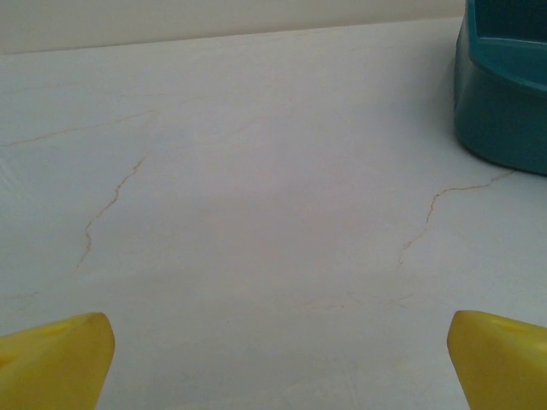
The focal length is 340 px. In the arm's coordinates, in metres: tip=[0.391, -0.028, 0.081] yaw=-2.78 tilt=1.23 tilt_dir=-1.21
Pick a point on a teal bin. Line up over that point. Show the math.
Teal bin: pixel (504, 110)
Spot straight below the gripper: (281, 398)
Gap right in the image ≈ 0.138 m
Gap up in the image ≈ 0.142 m
Image right, in the arm's axes = (cos(yaw), sin(yaw)) = (cos(-2.78), sin(-2.78)) = (-0.935, -0.354)
Image up, in the arm's axes = (-sin(yaw), cos(yaw)) = (0.354, -0.935)
Move = gap right × image right + gap up × image up = 0.138 × (-0.935, -0.354) + 0.142 × (0.354, -0.935) = (-0.079, -0.182) m
Target = tip + move = (0.391, -0.028) + (-0.079, -0.182) = (0.312, -0.210) m
Distance to move = √((-0.079)² + (-0.182)²) = 0.198 m
Already lined up (within 0.02 m)? 0.198 ≥ 0.02, so no
